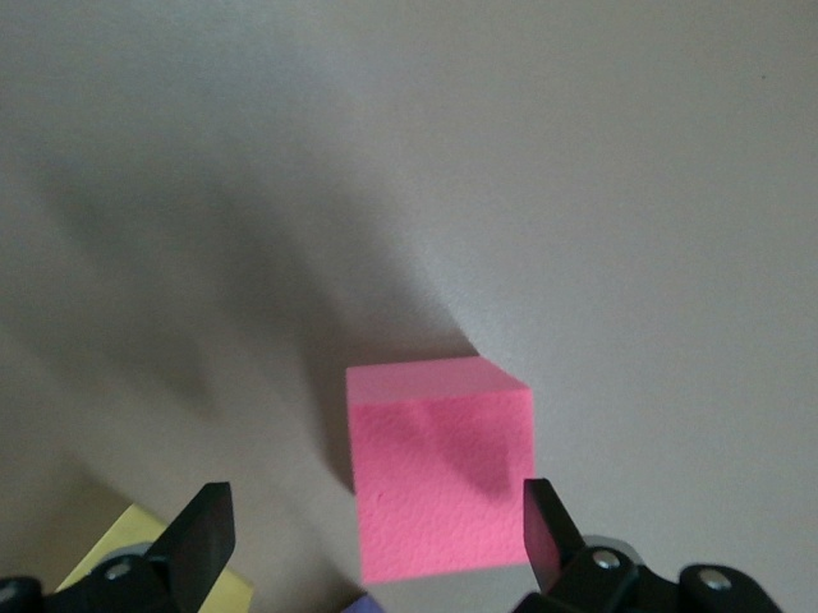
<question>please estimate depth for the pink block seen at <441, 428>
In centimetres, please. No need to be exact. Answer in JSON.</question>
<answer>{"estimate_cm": 16}</answer>
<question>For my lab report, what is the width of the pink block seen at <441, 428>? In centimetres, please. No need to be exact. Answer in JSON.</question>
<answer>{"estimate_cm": 6}</answer>
